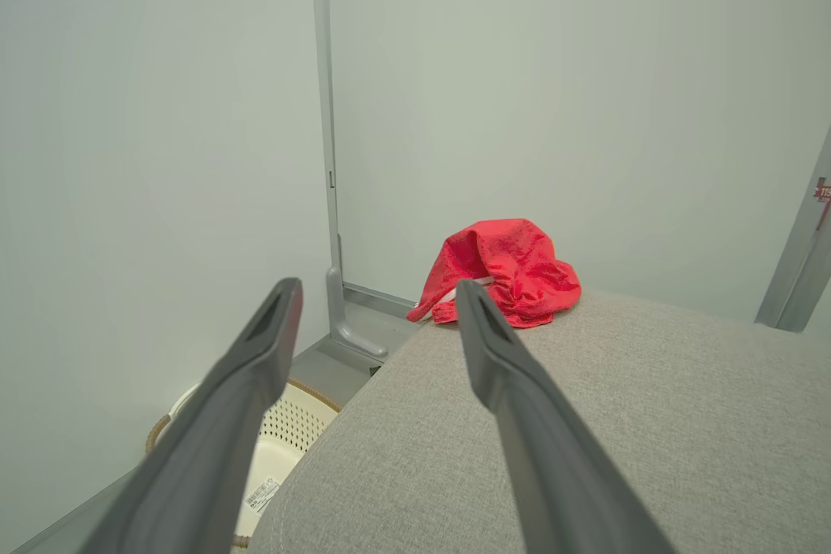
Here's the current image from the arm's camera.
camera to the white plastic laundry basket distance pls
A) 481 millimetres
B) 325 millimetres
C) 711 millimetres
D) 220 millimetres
C
